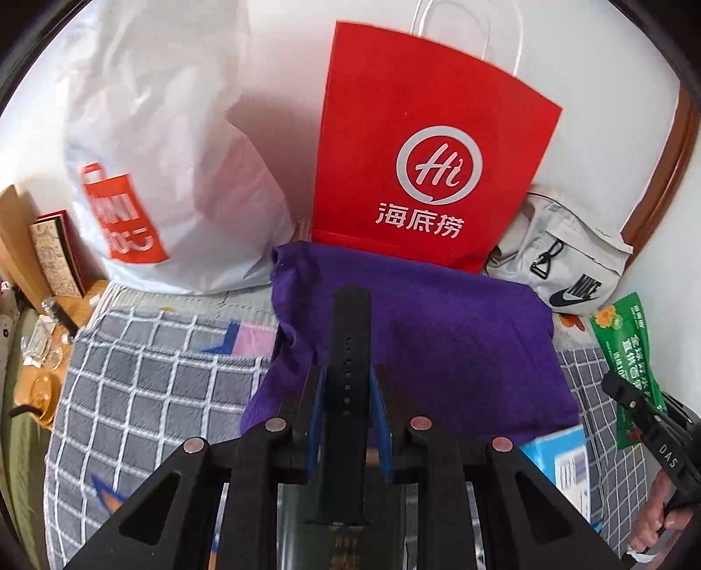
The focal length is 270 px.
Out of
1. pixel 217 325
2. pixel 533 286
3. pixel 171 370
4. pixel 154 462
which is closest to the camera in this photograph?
pixel 154 462

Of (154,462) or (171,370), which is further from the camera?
(171,370)

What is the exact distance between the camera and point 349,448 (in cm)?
10.7

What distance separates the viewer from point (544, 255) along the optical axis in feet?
0.971

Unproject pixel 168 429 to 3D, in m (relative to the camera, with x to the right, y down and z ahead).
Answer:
(-0.156, 0.110, 0.180)

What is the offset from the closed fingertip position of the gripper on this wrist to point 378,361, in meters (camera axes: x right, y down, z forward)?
(0.032, 0.020, 0.125)

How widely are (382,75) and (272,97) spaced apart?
0.162 metres

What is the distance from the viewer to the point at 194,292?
251 millimetres

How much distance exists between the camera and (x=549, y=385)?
25.1 centimetres

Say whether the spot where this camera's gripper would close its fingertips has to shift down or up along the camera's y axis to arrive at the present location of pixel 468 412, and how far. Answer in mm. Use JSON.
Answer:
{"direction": "down", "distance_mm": 73}

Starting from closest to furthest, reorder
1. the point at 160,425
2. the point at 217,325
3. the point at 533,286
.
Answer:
the point at 160,425 → the point at 217,325 → the point at 533,286

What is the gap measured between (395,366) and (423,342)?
47mm

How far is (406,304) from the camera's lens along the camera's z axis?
304 millimetres

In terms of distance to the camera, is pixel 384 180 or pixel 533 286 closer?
pixel 384 180

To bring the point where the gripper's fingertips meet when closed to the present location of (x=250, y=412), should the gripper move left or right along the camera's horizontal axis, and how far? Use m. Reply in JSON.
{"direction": "left", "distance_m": 0.068}

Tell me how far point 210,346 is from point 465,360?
26.6cm

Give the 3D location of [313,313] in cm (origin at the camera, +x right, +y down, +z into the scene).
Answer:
(-3.3, 0.9, 27.3)

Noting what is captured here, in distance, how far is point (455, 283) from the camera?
0.314 meters

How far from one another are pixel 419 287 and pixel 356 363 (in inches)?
8.25

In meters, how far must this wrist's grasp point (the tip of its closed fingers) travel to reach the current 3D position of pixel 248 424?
0.096

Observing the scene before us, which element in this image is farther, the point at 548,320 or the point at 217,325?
the point at 548,320

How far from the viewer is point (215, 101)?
118 mm

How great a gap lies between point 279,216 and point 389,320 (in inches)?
6.27

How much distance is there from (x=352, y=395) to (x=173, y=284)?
223 mm

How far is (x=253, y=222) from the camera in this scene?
224mm

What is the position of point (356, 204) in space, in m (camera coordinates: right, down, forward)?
(0.010, -0.100, 0.258)

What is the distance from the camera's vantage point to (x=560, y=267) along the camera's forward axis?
0.293 metres
